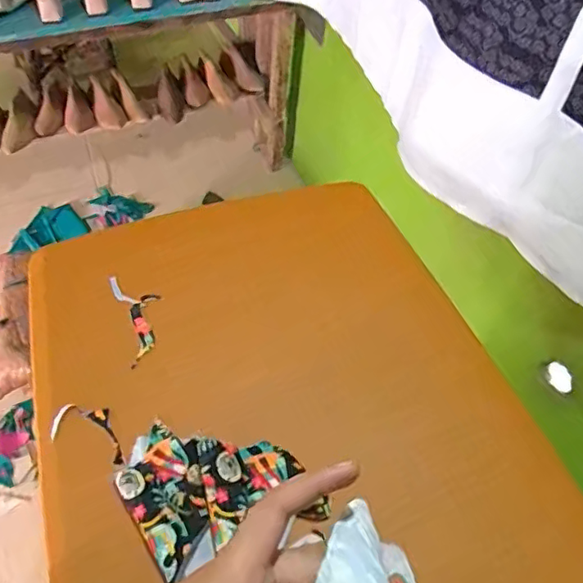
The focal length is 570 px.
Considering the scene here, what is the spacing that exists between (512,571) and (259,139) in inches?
53.36

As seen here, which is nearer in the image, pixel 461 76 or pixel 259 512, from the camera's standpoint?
pixel 259 512

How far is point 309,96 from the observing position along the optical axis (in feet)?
5.12

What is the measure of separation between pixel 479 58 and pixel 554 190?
7.99 inches

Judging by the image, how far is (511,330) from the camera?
3.433 ft

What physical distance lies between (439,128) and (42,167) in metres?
1.20

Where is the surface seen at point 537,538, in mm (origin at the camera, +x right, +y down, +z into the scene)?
(236, 234, 597)

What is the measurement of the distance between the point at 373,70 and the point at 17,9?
2.592 feet

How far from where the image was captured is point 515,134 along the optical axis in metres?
0.80

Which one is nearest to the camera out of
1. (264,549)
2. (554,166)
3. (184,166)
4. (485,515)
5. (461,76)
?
(264,549)

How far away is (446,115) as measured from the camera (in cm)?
90.7

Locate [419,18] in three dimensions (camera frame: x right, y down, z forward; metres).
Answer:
(0.211, -0.455, 0.916)

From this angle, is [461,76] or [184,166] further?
[184,166]

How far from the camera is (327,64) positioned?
1.44m

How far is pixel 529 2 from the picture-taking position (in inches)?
26.02

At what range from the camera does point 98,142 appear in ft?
5.14

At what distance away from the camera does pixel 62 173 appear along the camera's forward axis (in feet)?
5.39

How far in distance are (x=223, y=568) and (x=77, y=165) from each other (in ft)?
5.21

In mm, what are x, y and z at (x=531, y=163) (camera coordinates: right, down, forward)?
(327, -179, 787)

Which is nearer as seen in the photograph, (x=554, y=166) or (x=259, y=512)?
(x=259, y=512)

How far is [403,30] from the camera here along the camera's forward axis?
0.96 metres

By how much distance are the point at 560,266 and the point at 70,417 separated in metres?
0.67

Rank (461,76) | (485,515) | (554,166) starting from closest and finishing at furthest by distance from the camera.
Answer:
(485,515)
(554,166)
(461,76)
